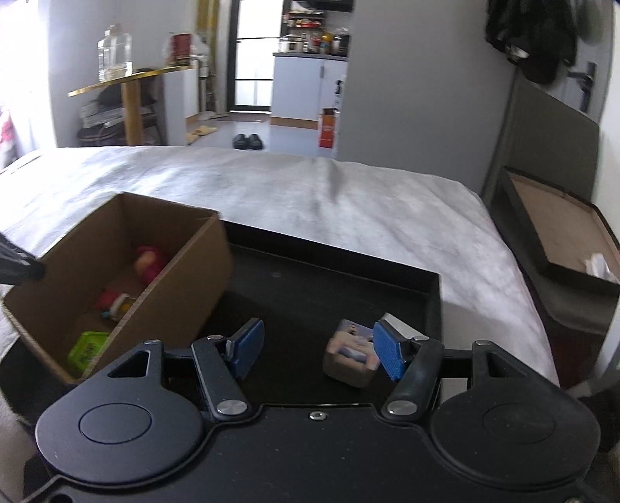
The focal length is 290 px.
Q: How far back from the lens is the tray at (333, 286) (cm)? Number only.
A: 31.0
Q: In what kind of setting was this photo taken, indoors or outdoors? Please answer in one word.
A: Indoors
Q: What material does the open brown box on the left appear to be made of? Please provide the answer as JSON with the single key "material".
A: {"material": "cardboard"}
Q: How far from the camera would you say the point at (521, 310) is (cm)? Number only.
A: 29.0
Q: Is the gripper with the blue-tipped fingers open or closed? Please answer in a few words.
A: The gripper is open.
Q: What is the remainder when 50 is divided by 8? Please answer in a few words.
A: The remainder is 2.
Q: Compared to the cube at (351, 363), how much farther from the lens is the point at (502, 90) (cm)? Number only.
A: 86.1
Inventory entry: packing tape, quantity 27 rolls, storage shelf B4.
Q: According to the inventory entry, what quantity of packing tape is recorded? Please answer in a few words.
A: 27 rolls
